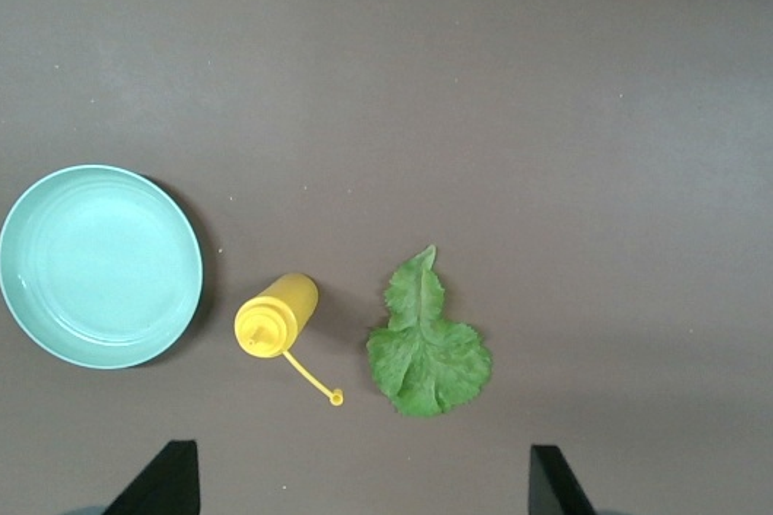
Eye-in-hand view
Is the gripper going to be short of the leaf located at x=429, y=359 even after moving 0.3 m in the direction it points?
yes
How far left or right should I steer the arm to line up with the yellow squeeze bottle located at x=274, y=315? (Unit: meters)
0.084 m left
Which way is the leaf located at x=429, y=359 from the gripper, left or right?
right
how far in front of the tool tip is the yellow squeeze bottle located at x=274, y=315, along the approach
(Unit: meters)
~0.254 m
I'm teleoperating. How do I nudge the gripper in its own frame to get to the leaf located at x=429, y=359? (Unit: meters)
0.037 m right / 0.092 m down / 0.388 m forward
